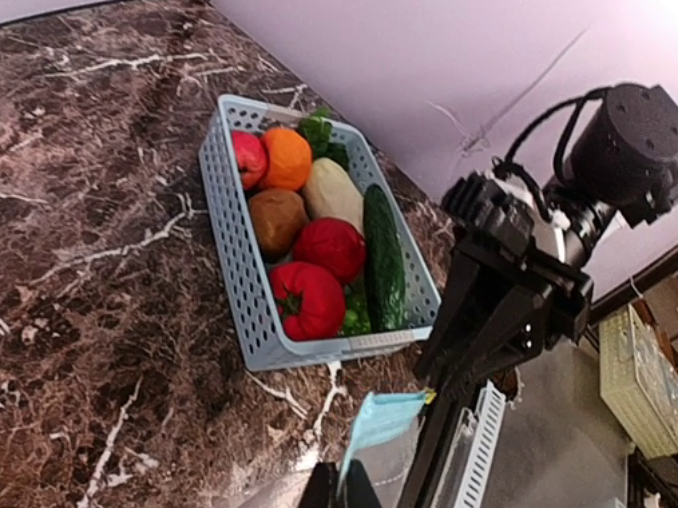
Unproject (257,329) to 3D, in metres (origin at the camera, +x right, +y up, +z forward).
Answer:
(-0.068, -0.064, 0.378)

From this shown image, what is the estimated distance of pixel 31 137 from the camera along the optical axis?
38.6 cm

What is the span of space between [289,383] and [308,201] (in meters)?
0.216

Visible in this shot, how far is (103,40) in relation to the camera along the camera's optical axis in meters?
0.527

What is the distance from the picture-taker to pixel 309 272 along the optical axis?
38.4 centimetres

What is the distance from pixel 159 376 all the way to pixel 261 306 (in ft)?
0.341

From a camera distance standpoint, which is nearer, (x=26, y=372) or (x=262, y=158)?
(x=26, y=372)

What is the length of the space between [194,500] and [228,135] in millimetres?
331

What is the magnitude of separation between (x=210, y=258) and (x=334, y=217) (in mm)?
145

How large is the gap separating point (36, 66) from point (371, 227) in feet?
1.454

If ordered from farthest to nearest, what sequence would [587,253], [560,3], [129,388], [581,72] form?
[581,72] > [560,3] > [129,388] > [587,253]

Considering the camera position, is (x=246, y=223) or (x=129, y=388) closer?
(x=129, y=388)

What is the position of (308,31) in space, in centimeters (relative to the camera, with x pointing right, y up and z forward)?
(-5.6, 41.5, 78.6)

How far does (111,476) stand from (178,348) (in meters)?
0.128

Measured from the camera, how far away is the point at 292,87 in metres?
0.730

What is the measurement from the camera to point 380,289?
441 millimetres

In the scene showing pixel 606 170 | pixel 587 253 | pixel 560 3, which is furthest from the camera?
pixel 560 3

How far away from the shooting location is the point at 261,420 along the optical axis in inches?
14.98

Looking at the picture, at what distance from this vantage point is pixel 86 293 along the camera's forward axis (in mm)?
347

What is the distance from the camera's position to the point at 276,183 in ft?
1.631

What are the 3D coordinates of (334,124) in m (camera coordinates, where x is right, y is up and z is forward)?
(-0.005, 0.163, 0.564)

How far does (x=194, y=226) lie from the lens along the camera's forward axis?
456 millimetres

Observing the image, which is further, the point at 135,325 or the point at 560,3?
the point at 560,3
